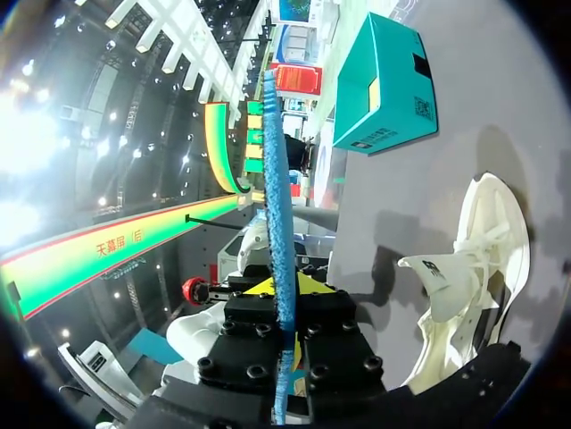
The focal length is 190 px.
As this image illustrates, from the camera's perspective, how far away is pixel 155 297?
16.252 ft

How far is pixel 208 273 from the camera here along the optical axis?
7.255 m

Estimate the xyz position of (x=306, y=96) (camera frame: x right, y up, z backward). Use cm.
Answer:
(67.1, 427.8, -659.8)

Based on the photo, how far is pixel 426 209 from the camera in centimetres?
30.3

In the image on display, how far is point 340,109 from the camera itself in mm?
586

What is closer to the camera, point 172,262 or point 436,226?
point 436,226

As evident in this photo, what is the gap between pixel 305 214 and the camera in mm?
3306

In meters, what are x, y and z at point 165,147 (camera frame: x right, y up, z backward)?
(-4.164, 1.960, -5.158)

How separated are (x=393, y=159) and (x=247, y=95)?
8.653 metres

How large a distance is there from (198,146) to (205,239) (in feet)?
12.698

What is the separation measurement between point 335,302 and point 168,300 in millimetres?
8256

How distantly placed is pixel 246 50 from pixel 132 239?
887.1cm

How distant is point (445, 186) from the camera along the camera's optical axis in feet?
0.814

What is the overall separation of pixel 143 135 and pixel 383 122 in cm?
614.7

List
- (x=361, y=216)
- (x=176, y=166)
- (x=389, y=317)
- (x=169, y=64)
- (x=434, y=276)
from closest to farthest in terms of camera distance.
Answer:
(x=434, y=276)
(x=389, y=317)
(x=361, y=216)
(x=169, y=64)
(x=176, y=166)

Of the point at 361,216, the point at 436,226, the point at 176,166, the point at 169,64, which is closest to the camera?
the point at 436,226

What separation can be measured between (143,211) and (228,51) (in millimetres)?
7386

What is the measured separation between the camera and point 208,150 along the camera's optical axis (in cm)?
715.1

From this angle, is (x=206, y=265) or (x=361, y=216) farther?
(x=206, y=265)

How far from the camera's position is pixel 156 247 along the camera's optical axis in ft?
17.505

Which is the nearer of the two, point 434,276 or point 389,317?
point 434,276

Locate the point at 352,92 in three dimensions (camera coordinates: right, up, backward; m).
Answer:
(0.233, 0.415, -0.580)

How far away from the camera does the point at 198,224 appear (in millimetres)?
7462
